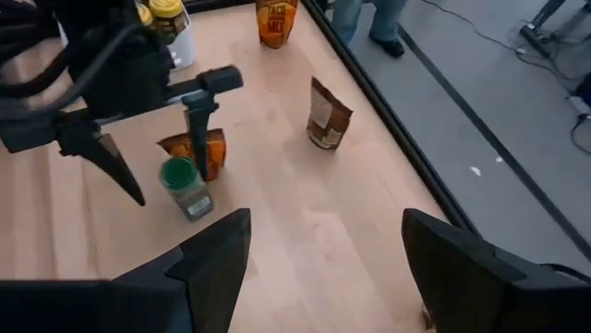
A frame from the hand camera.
Sideways bump of the green-lidded jar at (185, 188) with the gripper: leading edge is left or right, camera view?
A) right B) left

B)

To close up the packing gap between the gripper and the green-lidded jar at (185, 188), which direction should the green-lidded jar at (185, 188) be pushed, as seen from the camera, left or right?
A) left B) right

B)

